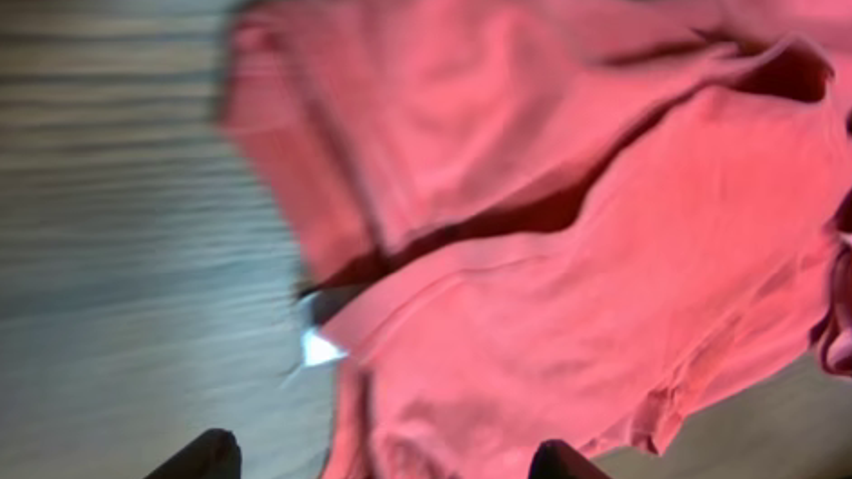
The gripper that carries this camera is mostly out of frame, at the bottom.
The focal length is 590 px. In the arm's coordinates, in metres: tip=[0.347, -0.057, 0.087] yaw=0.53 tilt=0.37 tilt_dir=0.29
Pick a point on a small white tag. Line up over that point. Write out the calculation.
Small white tag: pixel (324, 347)
Spot straight below the gripper: (270, 206)
Offset right in the picture ≈ 0.014 m
Offset up in the picture ≈ -0.059 m
Picture right, in the arm's axes = (cos(yaw), sin(yaw)) = (cos(0.53), sin(0.53)) = (0.863, 0.506)
Picture up, in the arm's axes = (-sin(yaw), cos(yaw)) = (-0.506, 0.863)
Move = offset right · picture right + offset up · picture up = 0.014 · (0.863, 0.506) + (-0.059) · (-0.506, 0.863) = (0.042, -0.044) m
New position = tip + move = (0.347, -0.057) + (0.042, -0.044) = (0.389, -0.101) m
Distance to move = √(0.042² + (-0.044)²) = 0.061 m
Lined up to begin with (within 0.02 m)? 0.061 ≥ 0.02, so no
